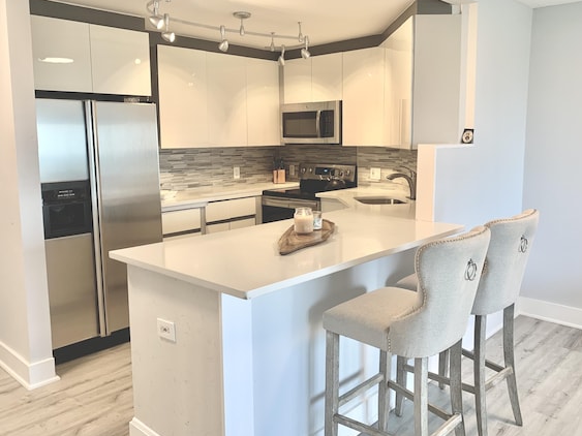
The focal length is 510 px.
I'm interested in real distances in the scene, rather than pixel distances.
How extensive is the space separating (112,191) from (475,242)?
2.41 m

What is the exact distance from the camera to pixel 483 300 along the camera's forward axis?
2.25 metres

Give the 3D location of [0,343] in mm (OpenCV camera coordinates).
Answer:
(-1865, 806, 3298)

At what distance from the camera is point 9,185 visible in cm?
290

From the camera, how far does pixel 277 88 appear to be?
16.4 ft

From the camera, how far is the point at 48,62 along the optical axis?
3183 mm

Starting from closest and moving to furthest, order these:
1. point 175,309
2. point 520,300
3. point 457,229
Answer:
point 175,309, point 457,229, point 520,300

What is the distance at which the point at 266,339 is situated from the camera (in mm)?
2052

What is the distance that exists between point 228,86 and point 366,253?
115 inches

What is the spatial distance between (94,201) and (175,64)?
145cm

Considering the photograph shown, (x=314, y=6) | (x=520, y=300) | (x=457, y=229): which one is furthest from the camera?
(x=520, y=300)

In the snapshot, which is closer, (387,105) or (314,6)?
(314,6)

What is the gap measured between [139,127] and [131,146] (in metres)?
0.14

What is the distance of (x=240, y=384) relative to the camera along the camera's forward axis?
6.15 feet

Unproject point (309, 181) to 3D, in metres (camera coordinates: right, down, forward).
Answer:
(0.18, -0.35, 4.78)

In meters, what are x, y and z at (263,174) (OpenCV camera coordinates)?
(-0.30, -0.47, 5.39)

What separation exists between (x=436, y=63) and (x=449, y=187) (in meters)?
0.80

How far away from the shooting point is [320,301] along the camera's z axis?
2.31m

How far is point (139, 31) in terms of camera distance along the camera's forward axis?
367cm

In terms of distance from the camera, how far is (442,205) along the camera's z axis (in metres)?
2.92

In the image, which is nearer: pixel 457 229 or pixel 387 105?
pixel 457 229

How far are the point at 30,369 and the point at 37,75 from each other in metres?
1.77

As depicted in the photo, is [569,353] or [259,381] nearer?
[259,381]
